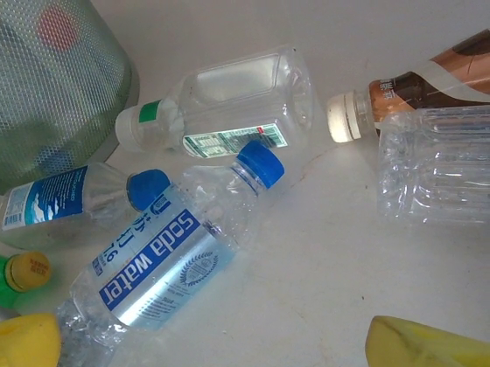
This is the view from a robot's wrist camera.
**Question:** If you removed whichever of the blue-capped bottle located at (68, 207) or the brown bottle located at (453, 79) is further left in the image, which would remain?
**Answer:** The brown bottle.

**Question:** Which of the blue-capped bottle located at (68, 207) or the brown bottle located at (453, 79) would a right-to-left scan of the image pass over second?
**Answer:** The blue-capped bottle.

